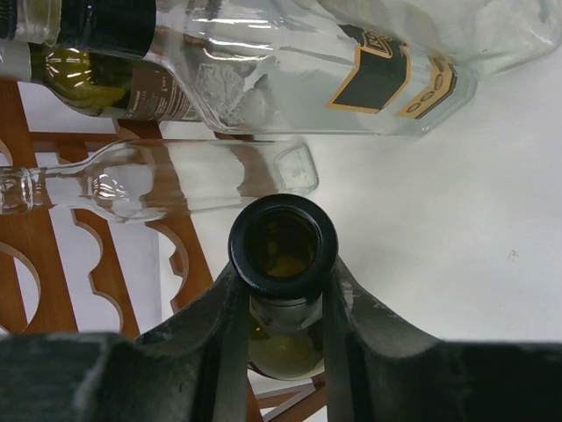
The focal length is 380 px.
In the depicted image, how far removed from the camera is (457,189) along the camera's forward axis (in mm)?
281

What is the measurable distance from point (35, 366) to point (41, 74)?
0.312m

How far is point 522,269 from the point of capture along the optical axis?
0.832 feet

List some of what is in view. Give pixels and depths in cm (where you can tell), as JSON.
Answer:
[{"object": "dark green wine bottle", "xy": [284, 240], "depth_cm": 12.1}, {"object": "wine rack", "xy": [11, 256]}]

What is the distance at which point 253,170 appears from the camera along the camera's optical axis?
33.5 centimetres

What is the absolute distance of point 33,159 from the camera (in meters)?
0.292

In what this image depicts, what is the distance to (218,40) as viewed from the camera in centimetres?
14.0

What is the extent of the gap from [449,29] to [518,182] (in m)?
0.121

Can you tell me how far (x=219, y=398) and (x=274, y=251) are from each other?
0.222ft

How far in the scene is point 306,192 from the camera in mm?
387

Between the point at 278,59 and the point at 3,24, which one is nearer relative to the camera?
the point at 3,24

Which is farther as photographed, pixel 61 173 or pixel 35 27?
pixel 61 173

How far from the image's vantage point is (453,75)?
232mm

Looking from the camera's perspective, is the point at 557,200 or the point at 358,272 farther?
the point at 358,272

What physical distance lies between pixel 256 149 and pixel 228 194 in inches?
2.04

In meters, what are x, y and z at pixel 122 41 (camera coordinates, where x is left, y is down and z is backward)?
(0.054, -0.057, -0.130)

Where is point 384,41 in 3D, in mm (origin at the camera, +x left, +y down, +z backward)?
(-49, -80, -178)

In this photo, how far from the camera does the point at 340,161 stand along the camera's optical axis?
1.183 ft
